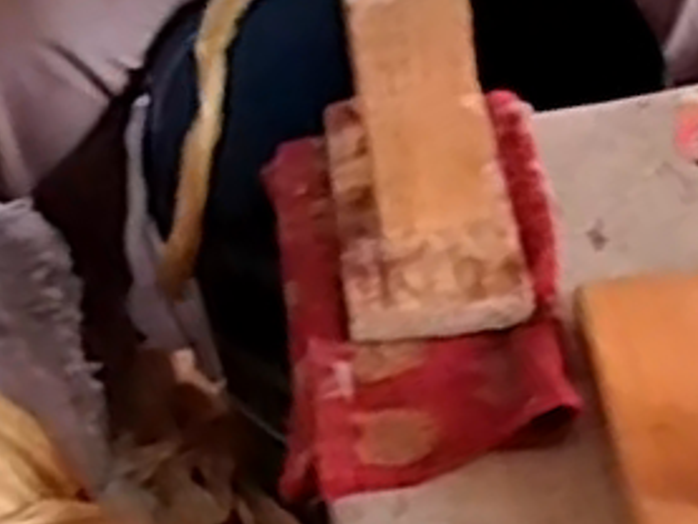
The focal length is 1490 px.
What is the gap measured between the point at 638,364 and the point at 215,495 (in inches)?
19.25

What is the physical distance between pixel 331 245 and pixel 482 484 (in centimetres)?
14.2

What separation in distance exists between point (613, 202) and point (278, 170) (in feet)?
0.506

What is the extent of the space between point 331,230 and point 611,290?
13.3cm

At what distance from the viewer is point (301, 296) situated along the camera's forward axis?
625mm

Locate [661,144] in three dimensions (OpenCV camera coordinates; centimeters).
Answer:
(14.2, -5.3, 66.9)

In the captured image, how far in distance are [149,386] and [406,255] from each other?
54.1 centimetres

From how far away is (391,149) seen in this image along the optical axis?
57.6cm

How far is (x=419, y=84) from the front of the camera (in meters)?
0.559

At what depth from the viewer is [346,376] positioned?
0.577m

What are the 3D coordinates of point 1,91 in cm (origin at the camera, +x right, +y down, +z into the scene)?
(-19.3, -9.5, 84.4)

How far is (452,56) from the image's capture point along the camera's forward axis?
556 mm

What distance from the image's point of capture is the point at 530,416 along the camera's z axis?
53.7 cm

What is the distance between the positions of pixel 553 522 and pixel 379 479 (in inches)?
2.57

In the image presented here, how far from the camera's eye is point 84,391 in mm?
833

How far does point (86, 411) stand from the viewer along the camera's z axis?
817 mm

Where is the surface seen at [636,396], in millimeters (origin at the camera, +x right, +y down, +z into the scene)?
(104, 49, 530)

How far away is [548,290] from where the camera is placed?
0.601m
